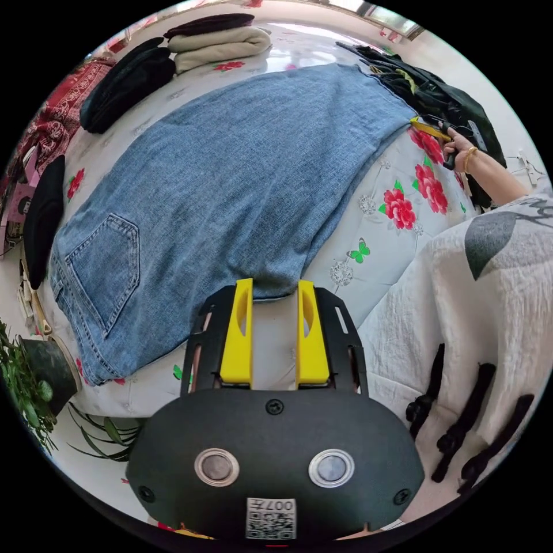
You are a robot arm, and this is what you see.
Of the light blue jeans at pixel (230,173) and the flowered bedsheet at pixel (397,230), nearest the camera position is the light blue jeans.
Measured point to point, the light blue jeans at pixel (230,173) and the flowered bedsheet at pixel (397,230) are 26 cm apart.
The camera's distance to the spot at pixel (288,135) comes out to 18 cm.
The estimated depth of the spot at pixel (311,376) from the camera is 6 cm.
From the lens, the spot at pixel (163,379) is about 18 cm away.
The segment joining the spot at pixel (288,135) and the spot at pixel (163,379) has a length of 40 cm.
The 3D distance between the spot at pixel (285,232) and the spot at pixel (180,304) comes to 16 cm.
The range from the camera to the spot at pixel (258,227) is 18 cm.
